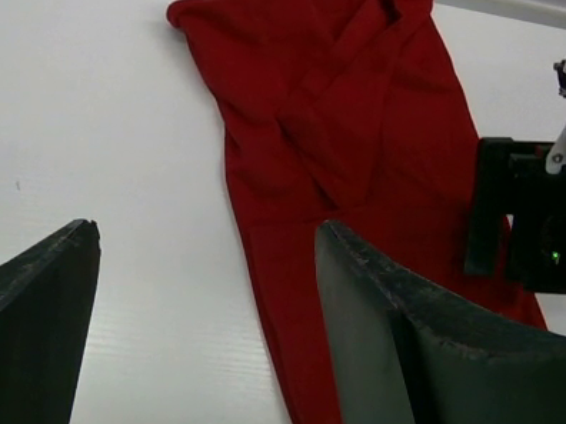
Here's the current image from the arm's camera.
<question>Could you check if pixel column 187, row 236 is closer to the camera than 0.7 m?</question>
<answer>Yes</answer>
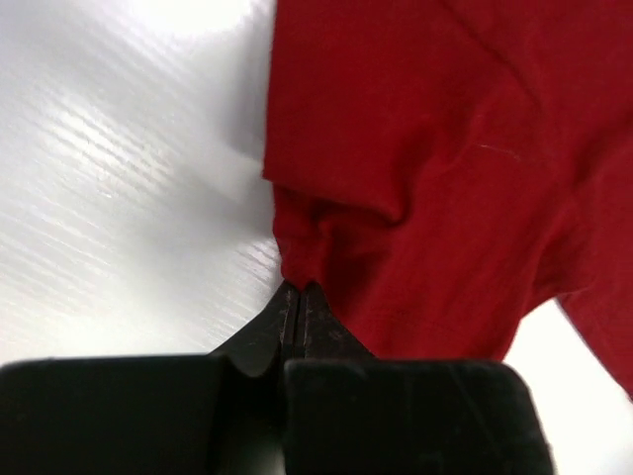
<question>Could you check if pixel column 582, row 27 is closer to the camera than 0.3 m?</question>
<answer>Yes</answer>
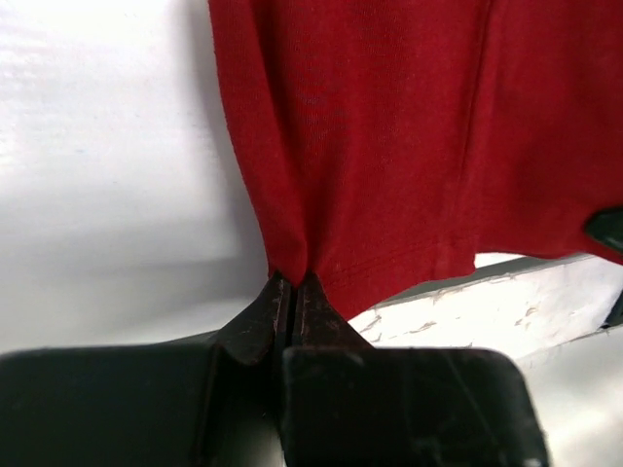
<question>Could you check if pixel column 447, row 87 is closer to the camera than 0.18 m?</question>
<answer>Yes</answer>
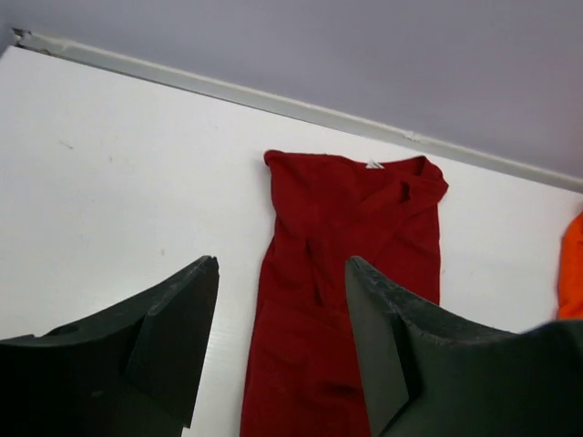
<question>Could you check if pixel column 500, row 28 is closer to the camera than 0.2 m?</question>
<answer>No</answer>
